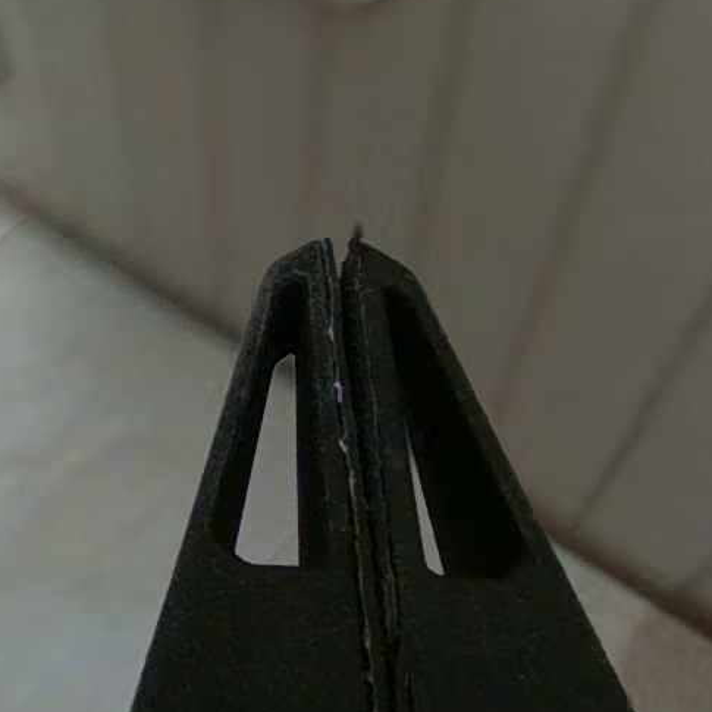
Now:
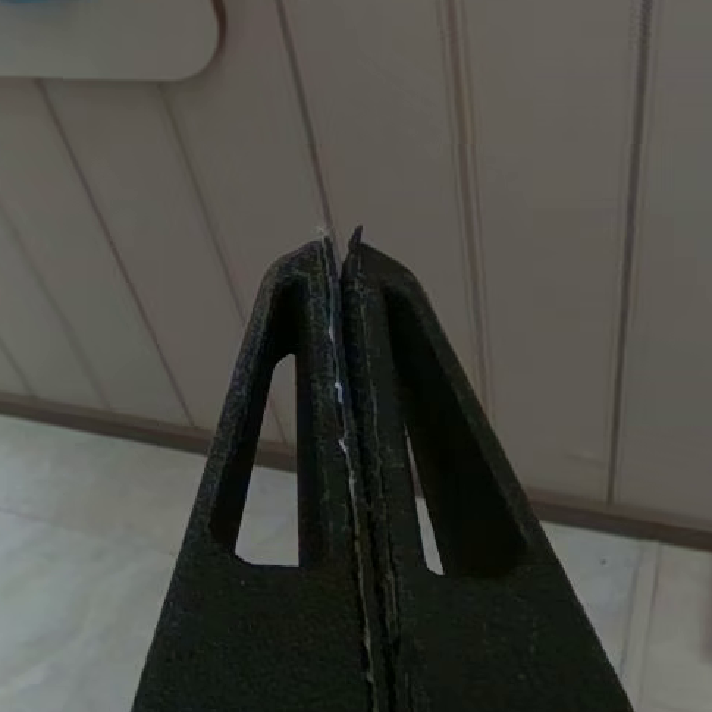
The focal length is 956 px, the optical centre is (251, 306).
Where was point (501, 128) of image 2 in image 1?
[630, 166]
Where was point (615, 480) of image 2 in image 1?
[590, 511]
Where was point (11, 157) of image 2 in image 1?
[151, 8]
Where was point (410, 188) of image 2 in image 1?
[519, 186]
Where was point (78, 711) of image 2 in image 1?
[33, 526]
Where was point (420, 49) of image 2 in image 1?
[586, 65]
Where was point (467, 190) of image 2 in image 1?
[573, 208]
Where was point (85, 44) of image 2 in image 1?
out of view
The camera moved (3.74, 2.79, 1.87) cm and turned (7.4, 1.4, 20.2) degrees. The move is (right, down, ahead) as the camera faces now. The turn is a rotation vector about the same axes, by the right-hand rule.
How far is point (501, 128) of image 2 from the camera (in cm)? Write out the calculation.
Same point in image 1: (630, 166)
Lens distortion: small
Without the rotation = (630, 166) rotated by (-7.4, -1.4, -20.2) degrees = (549, 174)
Shift in x = 549 - 501 = 48 px
Pixels from centre = 549 - 251 = 298 px
Depth = (focal length × move right - pixels from centre × move ahead) / shift = (956 × 3.74 - 298 × 1.87) / 48 = (3575.44 - 557.26) / 48 = 3018.18 / 48 = 62.9 cm
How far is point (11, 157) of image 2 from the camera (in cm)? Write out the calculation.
Same point in image 1: (151, 8)
Lens distortion: small
Without the rotation = (151, 8) rotated by (-7.4, -1.4, -20.2) degrees = (58, 191)
Shift in x = 58 - 11 = 47 px
Pixels from centre = 58 - 251 = -193 px
Depth = (focal length × move right - pixels from centre × move ahead) / shift = (956 × 3.74 - (-193) × 1.87) / 47 = (3575.44 - (-360.91)) / 47 = 3936.35 / 47 = 83.8 cm
